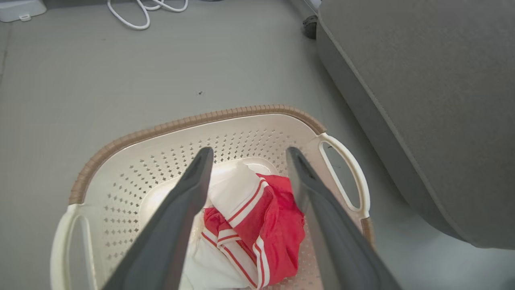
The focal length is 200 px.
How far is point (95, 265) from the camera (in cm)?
18.1
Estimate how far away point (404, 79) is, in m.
0.31
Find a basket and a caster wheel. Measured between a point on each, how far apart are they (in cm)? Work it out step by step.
Basket: pixel (249, 133), depth ≈ 30.7 cm
Caster wheel: pixel (310, 22), depth ≈ 55.9 cm
Difference in the image plane ≈ 36.4 cm
Depth difference = 55.9 - 30.7 = 25.2 cm
Total distance = sqrt(difference in the image plane^2 + depth difference^2) = sqrt(36.4^2 + 25.2^2) = 44.3 cm
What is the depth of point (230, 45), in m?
0.50
